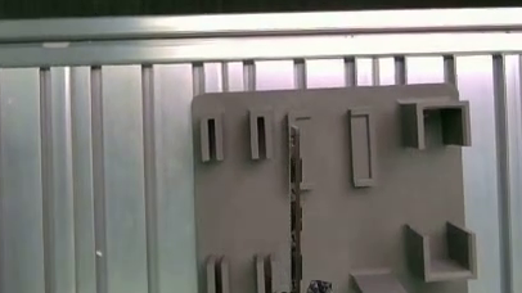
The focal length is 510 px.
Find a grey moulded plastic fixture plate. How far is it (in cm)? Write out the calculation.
Position in the image: (387, 237)
Endpoints: (197, 232), (463, 220)
Span in pixels = sqrt((463 - 197)^2 + (232 - 220)^2) = 266 px
Actual span ≈ 20.5 cm
Depth = focal length * actual span / span in pixels = 510 * 20.5 / 266 = 39.3 cm
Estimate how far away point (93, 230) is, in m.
0.392
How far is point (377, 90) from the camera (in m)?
0.394
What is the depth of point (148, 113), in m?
0.395
